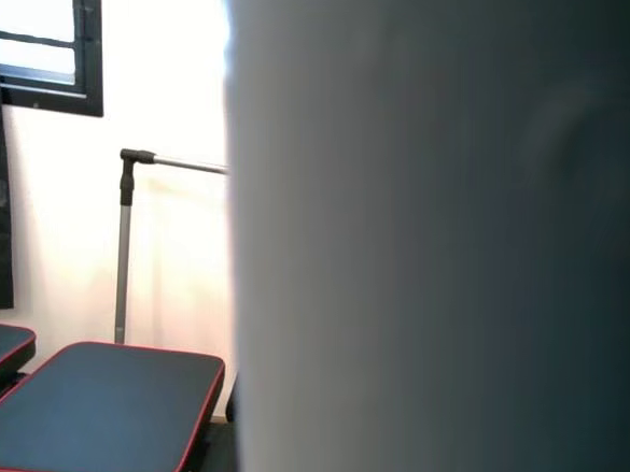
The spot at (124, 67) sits 985mm from the camera.
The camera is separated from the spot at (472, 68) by 59mm.
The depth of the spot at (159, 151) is 1054mm.
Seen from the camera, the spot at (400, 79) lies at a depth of 62mm.
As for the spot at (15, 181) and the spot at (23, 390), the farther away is the spot at (15, 181).
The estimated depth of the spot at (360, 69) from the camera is 64mm.
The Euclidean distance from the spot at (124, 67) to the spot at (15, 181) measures 460mm.
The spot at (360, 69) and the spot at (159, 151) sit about 1078mm from each other.
